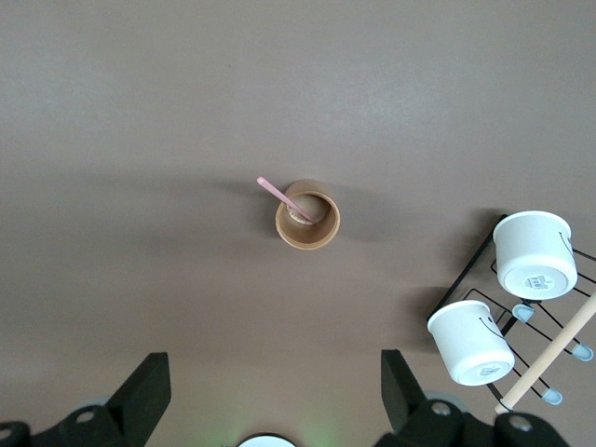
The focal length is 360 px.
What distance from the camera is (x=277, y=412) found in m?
0.688

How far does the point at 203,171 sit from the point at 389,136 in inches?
11.72

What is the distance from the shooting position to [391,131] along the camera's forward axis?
0.554 m

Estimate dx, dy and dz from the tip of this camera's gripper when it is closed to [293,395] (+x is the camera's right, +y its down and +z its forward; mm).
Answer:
(-1, 262, 513)

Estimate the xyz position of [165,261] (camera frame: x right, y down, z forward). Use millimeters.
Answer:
(-230, 62, 613)

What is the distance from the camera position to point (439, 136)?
0.555m

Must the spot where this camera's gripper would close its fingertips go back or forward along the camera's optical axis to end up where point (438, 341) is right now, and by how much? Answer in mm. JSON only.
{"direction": "forward", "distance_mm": 358}

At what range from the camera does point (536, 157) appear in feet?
1.835

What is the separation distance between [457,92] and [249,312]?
19.31 inches

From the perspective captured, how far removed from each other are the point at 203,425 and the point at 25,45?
0.715 m

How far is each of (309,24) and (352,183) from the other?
0.242 meters

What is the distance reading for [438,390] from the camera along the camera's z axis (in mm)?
668

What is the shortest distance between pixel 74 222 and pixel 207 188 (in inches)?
9.31

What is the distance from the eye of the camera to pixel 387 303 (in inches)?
24.60

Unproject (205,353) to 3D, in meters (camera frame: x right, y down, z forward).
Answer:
(-0.173, 0.235, 0.657)

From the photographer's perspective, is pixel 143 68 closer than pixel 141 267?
Yes

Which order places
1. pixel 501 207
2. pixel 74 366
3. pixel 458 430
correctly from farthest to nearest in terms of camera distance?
pixel 74 366
pixel 501 207
pixel 458 430

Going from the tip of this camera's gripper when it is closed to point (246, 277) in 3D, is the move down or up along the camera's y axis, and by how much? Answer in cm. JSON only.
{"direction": "down", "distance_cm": 2.9}

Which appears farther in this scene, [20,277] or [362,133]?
[20,277]

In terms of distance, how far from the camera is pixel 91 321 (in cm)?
64.6

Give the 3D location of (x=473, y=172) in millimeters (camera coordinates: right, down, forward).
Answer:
(274, -83, 567)

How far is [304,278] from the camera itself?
61.7cm

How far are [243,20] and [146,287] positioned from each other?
1.503ft

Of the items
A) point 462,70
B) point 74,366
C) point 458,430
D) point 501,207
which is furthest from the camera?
point 74,366

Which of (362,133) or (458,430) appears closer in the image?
(458,430)

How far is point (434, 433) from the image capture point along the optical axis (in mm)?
93

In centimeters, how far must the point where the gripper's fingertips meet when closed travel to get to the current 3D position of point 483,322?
42.8
